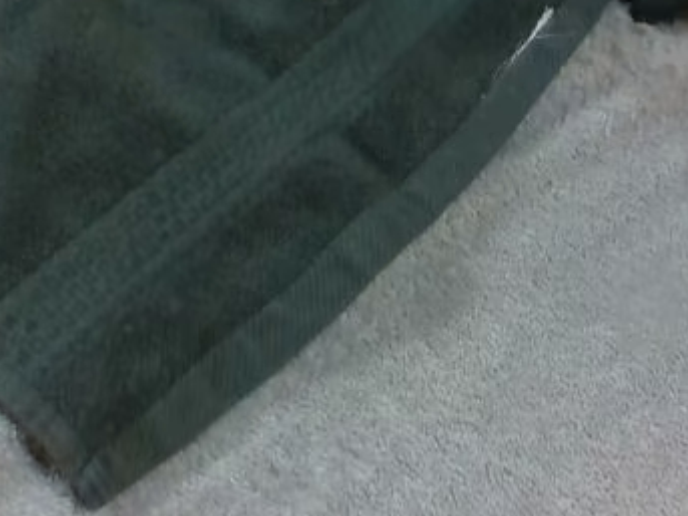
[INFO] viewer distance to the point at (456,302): 39 centimetres
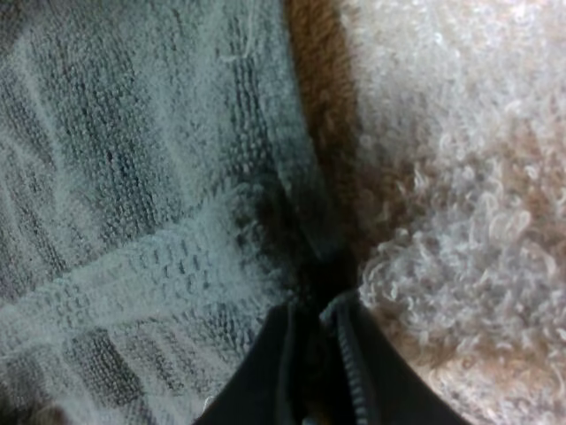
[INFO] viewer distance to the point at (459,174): 9 centimetres
